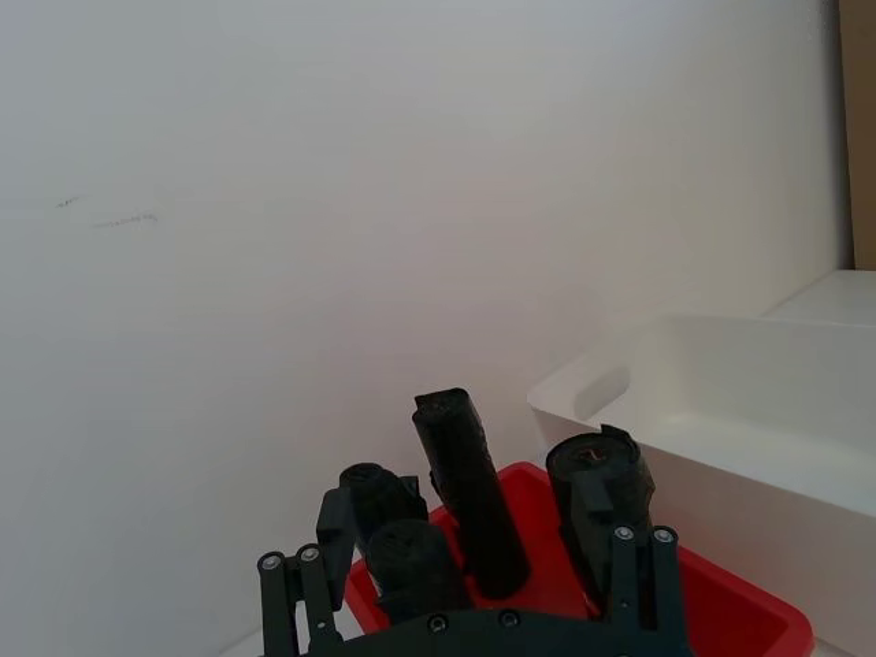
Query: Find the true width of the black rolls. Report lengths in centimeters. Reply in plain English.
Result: I'd estimate 4.4 cm.
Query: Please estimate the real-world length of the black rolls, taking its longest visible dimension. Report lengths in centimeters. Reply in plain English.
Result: My estimate is 16.4 cm.
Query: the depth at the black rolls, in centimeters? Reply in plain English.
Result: Maybe 37.9 cm.
